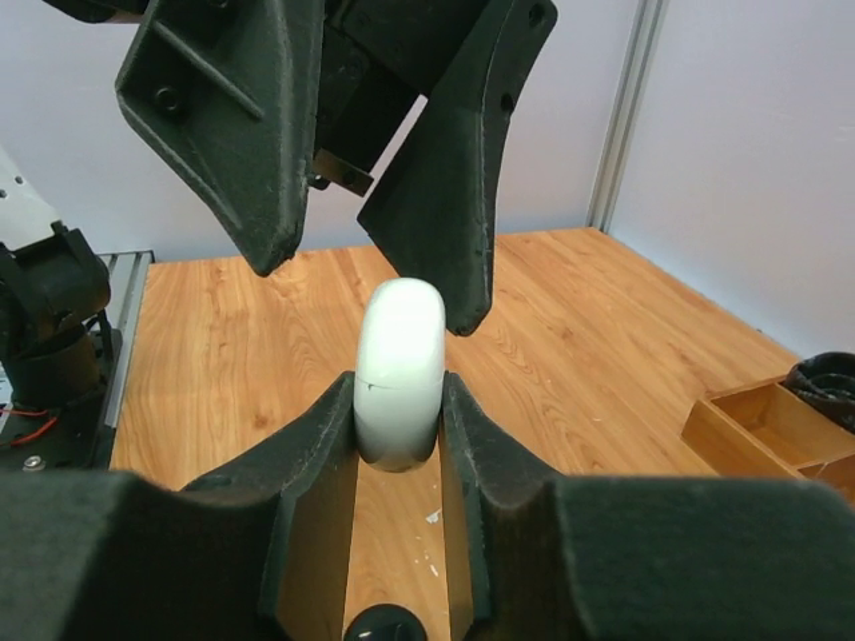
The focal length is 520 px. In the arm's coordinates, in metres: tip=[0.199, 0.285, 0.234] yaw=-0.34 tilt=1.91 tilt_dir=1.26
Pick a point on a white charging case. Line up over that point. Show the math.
White charging case: pixel (402, 335)
Where the gripper would land: below the picture
Offset right in the picture ≈ -0.001 m
Offset up in the picture ≈ -0.021 m, ignoring height (the point only appears above the landing spot because of the viewpoint)
Picture right, in the arm's axes = (cos(yaw), sin(yaw)) = (cos(-0.34), sin(-0.34)) = (0.943, -0.333)
Picture up, in the arm's axes = (-sin(yaw), cos(yaw)) = (0.333, 0.943)
Move = offset right × picture right + offset up × picture up = -0.001 × (0.943, -0.333) + (-0.021) × (0.333, 0.943) = (-0.008, -0.019) m
Target = tip + move = (0.199, 0.285) + (-0.008, -0.019) = (0.191, 0.266) m
Length of the move = √((-0.008)² + (-0.019)²) = 0.021 m
Lined up before moving (within 0.02 m)? 0.021 ≥ 0.02, so no
